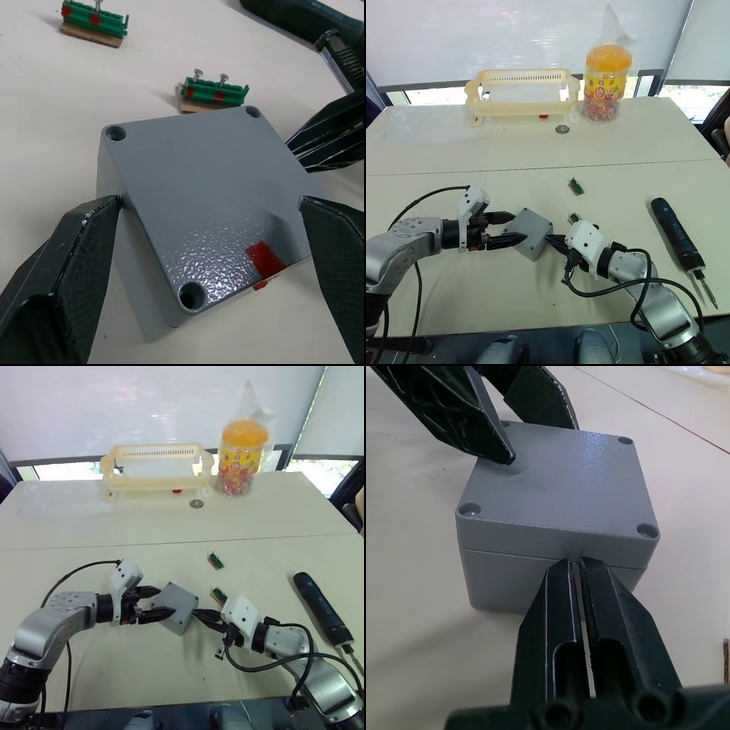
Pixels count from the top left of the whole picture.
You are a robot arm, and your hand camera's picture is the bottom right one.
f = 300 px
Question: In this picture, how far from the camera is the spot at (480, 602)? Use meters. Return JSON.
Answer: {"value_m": 0.123}

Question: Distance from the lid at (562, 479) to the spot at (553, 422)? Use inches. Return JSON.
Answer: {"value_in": 2.5}

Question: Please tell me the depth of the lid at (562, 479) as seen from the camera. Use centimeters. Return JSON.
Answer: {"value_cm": 11.3}

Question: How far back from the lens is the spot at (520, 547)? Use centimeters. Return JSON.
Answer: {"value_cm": 9.9}

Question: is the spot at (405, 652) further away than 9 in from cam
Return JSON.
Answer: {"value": false}

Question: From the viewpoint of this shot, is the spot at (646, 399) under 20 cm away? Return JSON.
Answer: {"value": false}

